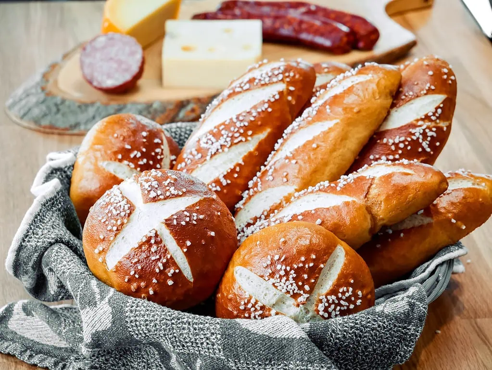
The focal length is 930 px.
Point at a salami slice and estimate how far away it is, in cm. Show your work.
Location: (112, 62)
Edges: (80, 61), (143, 63)
Apparent size = √((143 - 80)² + (63 - 61)²) = 63 px
True size ≈ 6.0 cm
Depth = focal length · true size / apparent size = 930 · 6.0 / 63 = 88.6 cm
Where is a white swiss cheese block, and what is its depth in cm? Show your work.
Location: (208, 52)
Edges: (162, 63), (261, 39)
Apparent size = √((261 - 162)² + (63 - 39)²) = 102 px
True size ≈ 9.8 cm
Depth = focal length · true size / apparent size = 930 · 9.8 / 102 = 89.4 cm
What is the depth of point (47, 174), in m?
0.671
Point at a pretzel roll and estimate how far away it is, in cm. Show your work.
Location: (363, 201)
Edges: (239, 235), (446, 180)
Apparent size = √((446 - 239)² + (235 - 180)²) = 214 px
True size ≈ 14.3 cm
Depth = focal length · true size / apparent size = 930 · 14.3 / 214 = 62.1 cm
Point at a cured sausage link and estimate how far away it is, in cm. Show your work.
Location: (295, 29)
Edges: (193, 16), (354, 41)
Apparent size = √((354 - 193)² + (41 - 16)²) = 163 px
True size ≈ 16.3 cm
Depth = focal length · true size / apparent size = 930 · 16.3 / 163 = 93.0 cm
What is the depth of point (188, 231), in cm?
59.9
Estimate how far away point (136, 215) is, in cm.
60.6
